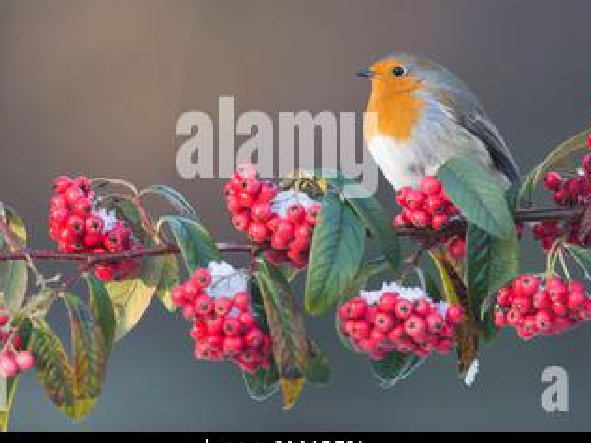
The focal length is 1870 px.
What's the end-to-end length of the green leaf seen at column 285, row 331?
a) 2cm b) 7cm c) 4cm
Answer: b) 7cm
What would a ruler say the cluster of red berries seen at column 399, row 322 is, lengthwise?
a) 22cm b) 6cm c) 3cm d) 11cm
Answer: b) 6cm
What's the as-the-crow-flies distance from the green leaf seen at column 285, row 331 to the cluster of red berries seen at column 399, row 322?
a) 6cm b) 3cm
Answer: a) 6cm
